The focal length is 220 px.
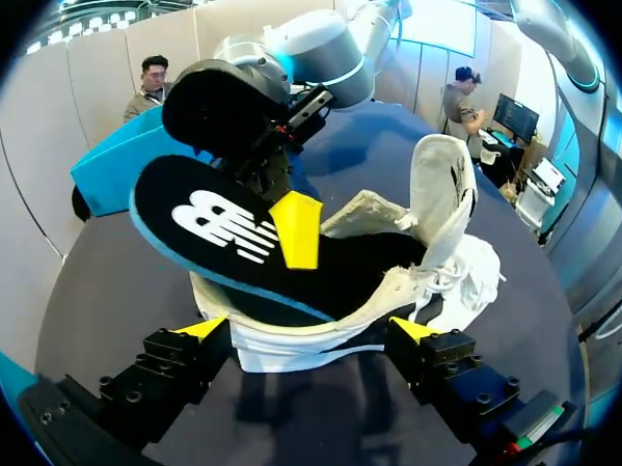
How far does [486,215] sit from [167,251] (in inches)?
17.02

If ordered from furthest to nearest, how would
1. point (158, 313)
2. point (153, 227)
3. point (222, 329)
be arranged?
point (158, 313)
point (222, 329)
point (153, 227)

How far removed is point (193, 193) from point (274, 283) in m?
0.055

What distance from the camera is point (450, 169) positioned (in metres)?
0.099

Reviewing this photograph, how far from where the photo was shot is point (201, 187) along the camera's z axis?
9.2 centimetres

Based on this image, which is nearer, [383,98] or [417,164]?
[417,164]

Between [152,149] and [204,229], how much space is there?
0.299 metres

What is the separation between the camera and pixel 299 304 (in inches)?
3.97

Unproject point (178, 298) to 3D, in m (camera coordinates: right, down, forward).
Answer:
(-0.153, 0.074, 0.211)

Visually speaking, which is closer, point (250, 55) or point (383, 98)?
point (250, 55)

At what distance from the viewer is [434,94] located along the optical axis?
1558mm

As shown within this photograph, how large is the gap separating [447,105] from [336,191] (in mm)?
1875

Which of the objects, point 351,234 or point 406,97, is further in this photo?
point 406,97

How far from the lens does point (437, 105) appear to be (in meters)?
1.616

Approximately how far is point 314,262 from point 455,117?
6.749 ft

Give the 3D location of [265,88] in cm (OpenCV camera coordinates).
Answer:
(-3.4, -11.0, 13.8)

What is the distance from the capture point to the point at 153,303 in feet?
0.667

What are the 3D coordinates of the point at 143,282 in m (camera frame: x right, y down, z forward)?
(-0.220, 0.064, 0.222)

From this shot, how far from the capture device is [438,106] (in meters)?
1.619

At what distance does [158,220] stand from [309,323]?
0.094 meters

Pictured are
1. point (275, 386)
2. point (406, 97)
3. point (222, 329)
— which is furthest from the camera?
point (406, 97)

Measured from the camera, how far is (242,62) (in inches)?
6.37

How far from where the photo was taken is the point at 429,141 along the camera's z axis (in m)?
0.105
